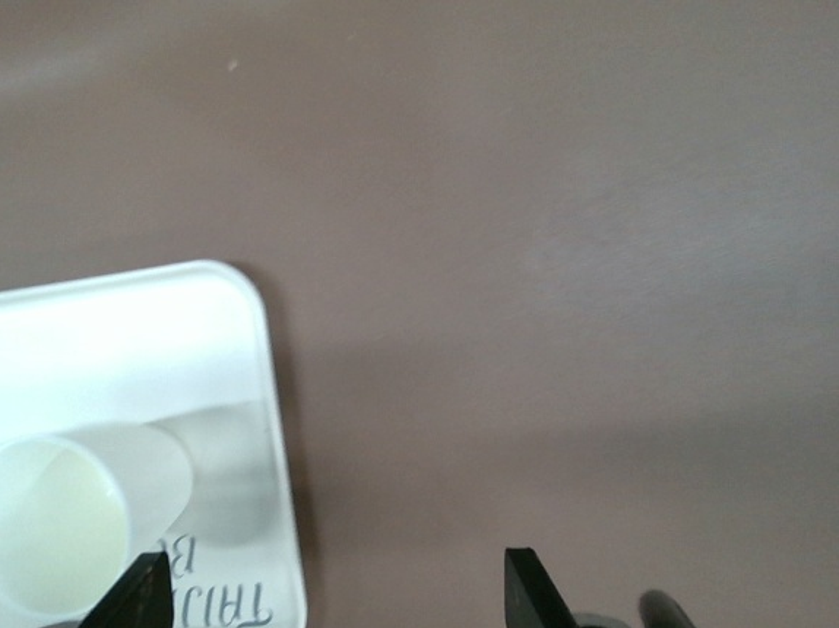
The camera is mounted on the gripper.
Point to the tray.

(x=123, y=351)

Is the tape near (x=638, y=222) located on the left relative to the gripper in this image? Yes or no?

not in view

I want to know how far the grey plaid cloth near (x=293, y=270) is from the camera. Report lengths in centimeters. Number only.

no grey plaid cloth in view

